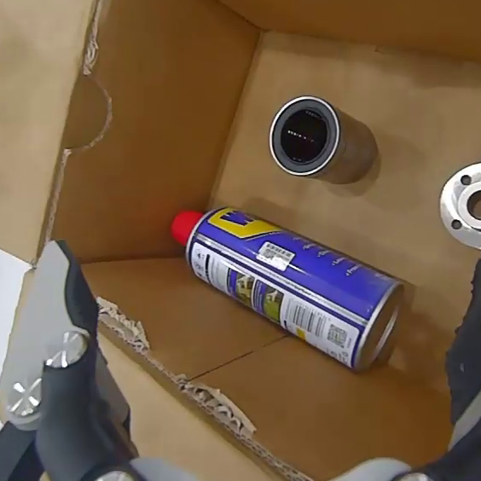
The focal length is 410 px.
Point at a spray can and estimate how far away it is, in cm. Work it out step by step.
Pixel: (316, 293)
Edges: (266, 317), (302, 237)
Apparent size = √((302 - 266)² + (317 - 237)²) = 88 px
Real size ≈ 6.2 cm
Depth = focal length · real size / apparent size = 410 · 6.2 / 88 = 28.9 cm
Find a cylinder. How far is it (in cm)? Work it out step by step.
Pixel: (316, 140)
Edges: (302, 175), (341, 111)
Apparent size = √((341 - 302)² + (175 - 111)²) = 75 px
Real size ≈ 4.6 cm
Depth = focal length · real size / apparent size = 410 · 4.6 / 75 = 25.1 cm
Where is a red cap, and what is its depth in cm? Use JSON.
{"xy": [183, 224], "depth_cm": 34.8}
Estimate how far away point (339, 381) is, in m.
0.25
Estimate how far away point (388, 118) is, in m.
0.30
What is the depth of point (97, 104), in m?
0.27
